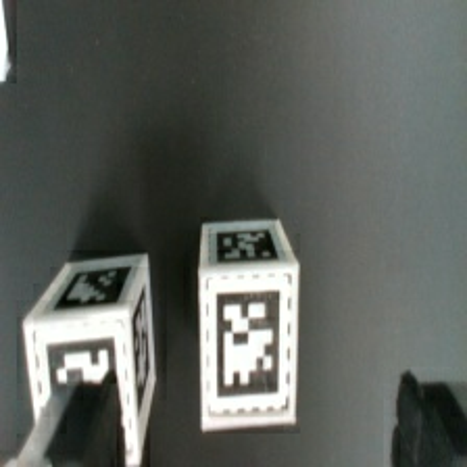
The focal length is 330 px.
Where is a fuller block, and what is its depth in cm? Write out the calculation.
Location: (249, 272)
Edges: (201, 326), (297, 326)
Size in pixels = 297 - 201 = 96 px
Actual size ≈ 2.9 cm
Depth = focal length * actual size / size in pixels = 330 * 2.9 / 96 = 10.0 cm
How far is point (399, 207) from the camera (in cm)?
13.1
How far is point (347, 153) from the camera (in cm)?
12.6
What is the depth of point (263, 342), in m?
0.102
